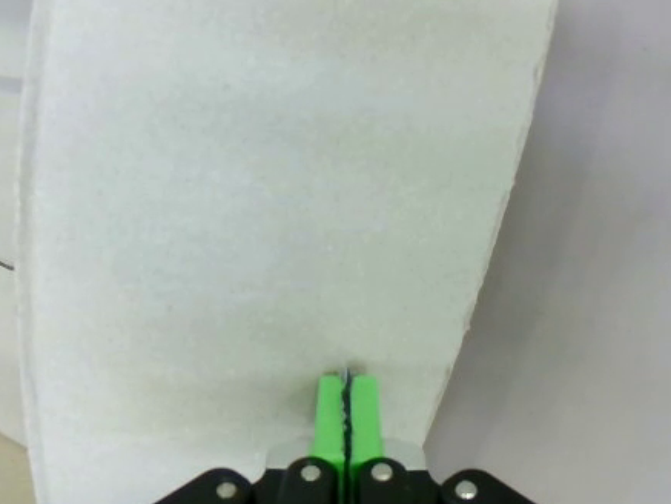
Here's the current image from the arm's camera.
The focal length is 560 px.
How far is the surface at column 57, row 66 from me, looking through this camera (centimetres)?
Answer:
10.4 cm
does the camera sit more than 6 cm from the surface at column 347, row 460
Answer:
yes
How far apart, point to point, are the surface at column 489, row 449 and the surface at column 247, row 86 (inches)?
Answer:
7.5 in
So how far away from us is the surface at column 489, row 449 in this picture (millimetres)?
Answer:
227 mm
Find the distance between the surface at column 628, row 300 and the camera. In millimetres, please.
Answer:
196 mm
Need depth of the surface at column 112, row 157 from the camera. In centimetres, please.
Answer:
11.0 cm
